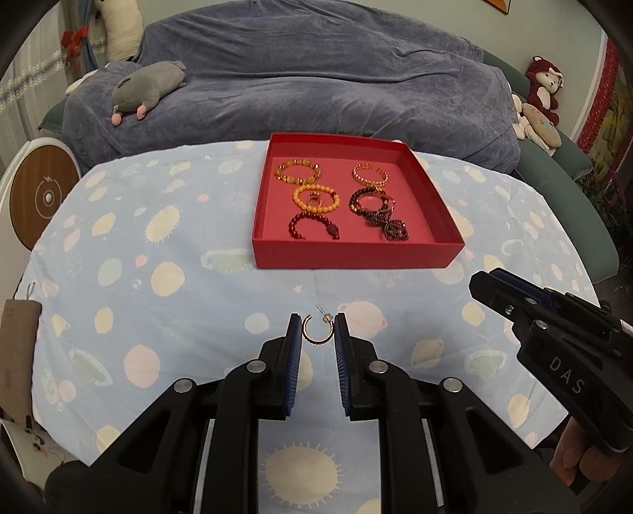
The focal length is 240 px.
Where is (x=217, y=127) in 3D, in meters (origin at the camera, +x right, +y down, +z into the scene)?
(-0.357, -0.465, 0.734)

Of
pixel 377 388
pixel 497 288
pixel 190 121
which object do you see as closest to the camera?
pixel 377 388

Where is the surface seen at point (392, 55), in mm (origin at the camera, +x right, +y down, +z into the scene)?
(388, -1039, 890)

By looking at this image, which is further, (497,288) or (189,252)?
(189,252)

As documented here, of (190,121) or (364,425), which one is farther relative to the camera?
(190,121)

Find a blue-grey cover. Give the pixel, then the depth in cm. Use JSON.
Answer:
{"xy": [317, 79], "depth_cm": 88.3}

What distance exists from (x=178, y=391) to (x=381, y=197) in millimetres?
351

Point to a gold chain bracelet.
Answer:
(370, 174)

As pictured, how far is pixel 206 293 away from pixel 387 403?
0.23 m

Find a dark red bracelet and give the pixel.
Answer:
(313, 227)

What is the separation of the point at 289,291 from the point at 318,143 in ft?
0.87

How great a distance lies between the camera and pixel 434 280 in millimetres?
274

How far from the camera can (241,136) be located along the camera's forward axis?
0.77m

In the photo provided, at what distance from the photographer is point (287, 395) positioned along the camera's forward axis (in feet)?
0.23

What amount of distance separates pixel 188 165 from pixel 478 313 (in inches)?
19.98

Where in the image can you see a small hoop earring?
[315, 330]

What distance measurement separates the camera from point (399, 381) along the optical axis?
0.07 metres

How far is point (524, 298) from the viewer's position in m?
0.09

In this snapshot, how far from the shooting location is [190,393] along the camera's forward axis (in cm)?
6.2

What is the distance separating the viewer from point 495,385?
0.19m

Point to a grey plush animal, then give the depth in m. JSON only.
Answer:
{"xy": [146, 87], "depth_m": 0.613}

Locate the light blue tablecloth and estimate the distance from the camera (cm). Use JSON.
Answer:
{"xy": [166, 277], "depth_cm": 24.3}

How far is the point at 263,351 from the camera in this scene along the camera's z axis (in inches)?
3.64
